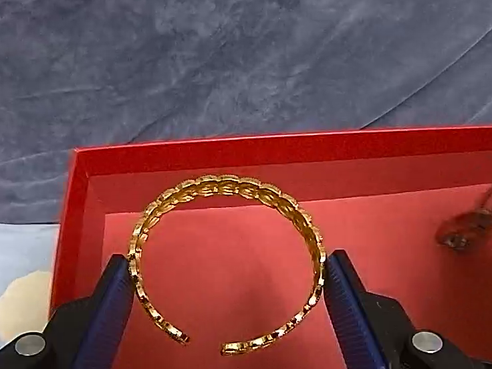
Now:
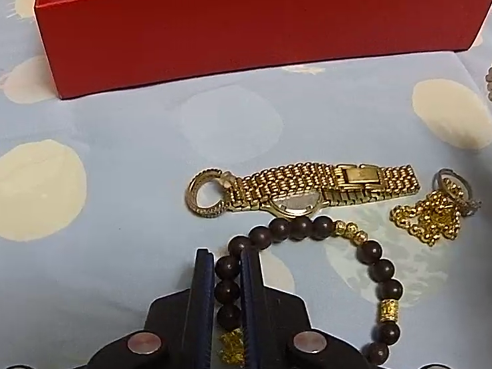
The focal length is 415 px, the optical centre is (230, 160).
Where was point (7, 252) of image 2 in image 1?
out of view
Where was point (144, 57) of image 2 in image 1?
out of view
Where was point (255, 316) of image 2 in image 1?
on the gripper
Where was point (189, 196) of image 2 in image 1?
out of view
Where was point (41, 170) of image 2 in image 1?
out of view
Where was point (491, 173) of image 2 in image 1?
out of view
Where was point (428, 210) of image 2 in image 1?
out of view
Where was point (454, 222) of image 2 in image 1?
out of view
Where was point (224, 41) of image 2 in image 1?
out of view
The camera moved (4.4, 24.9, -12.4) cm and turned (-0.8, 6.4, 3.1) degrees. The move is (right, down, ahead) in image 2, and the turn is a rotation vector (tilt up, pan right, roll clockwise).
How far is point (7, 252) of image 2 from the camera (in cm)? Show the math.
Match in image 1: out of view, so can't triangulate
Depth ≈ 13.0 cm
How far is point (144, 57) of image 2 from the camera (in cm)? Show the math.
Match in image 1: out of view, so can't triangulate
Depth ≈ 17.0 cm
